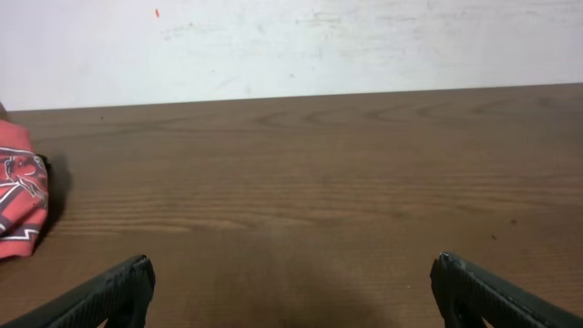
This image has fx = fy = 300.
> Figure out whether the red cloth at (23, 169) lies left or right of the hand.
left
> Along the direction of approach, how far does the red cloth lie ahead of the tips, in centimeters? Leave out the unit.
21.7
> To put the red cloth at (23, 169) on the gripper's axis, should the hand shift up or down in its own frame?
down
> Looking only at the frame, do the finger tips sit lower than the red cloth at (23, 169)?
yes
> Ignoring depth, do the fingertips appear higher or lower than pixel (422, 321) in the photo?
higher
